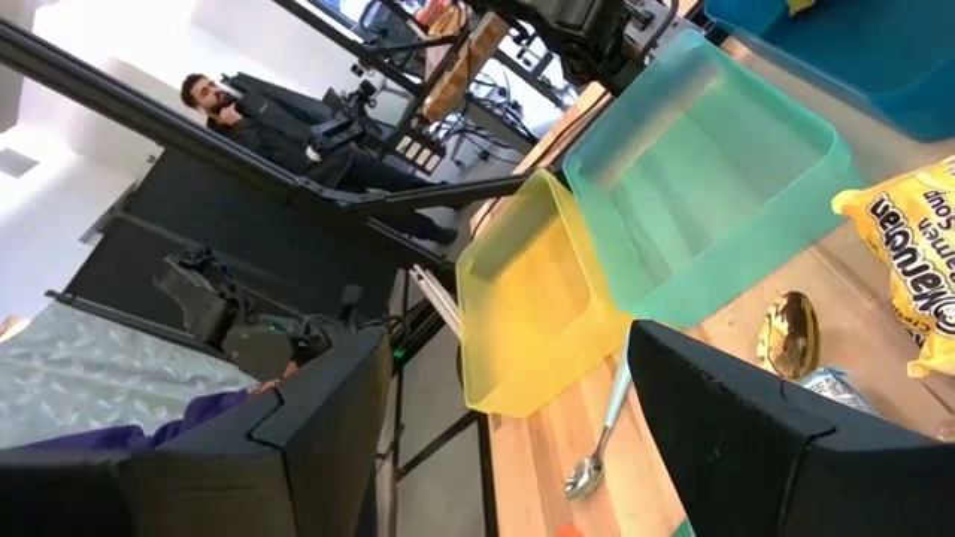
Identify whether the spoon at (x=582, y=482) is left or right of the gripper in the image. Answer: My answer: right.
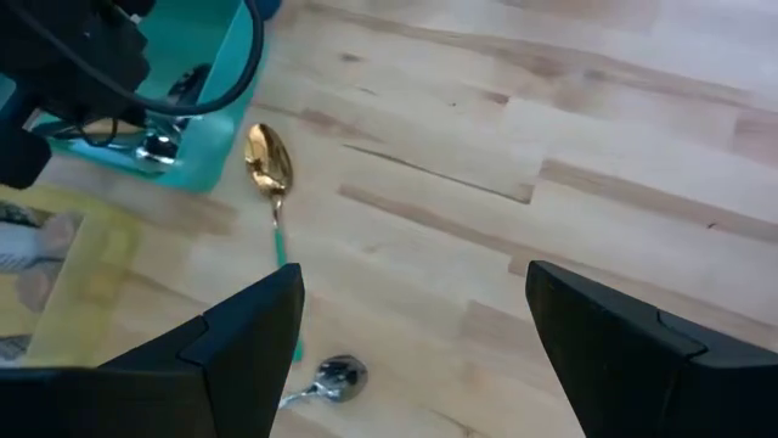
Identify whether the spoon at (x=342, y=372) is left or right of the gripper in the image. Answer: My answer: left.
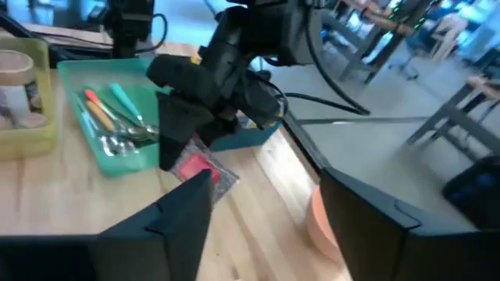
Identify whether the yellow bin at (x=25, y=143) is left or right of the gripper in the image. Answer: My answer: left.
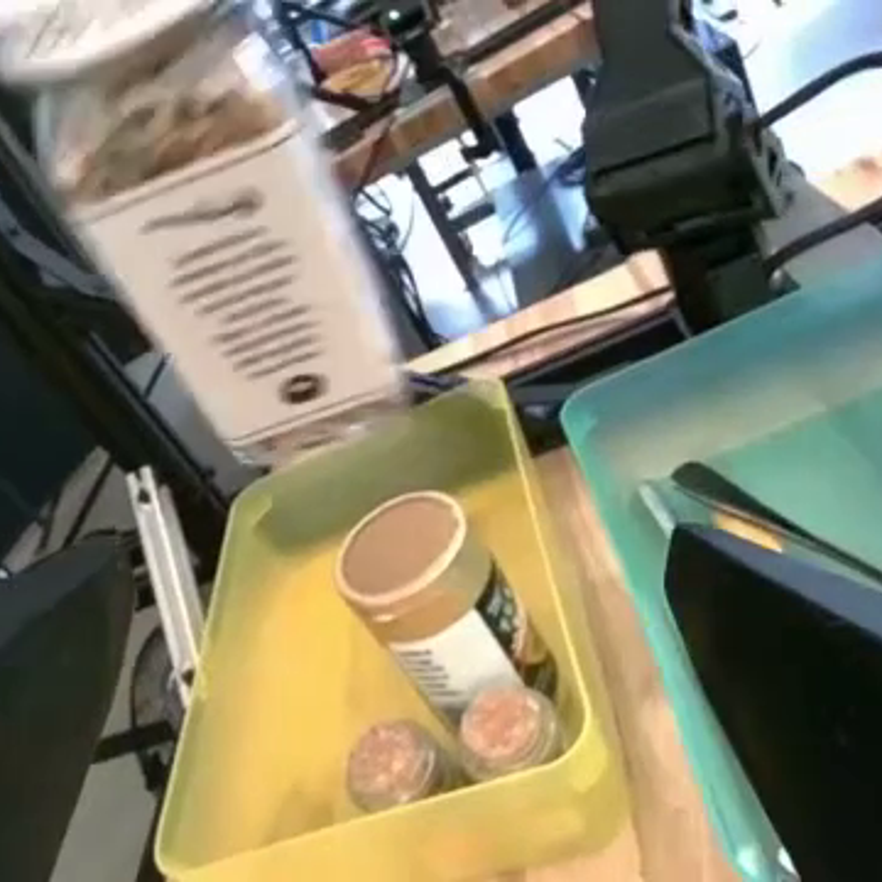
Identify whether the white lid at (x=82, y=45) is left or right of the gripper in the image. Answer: My answer: left.
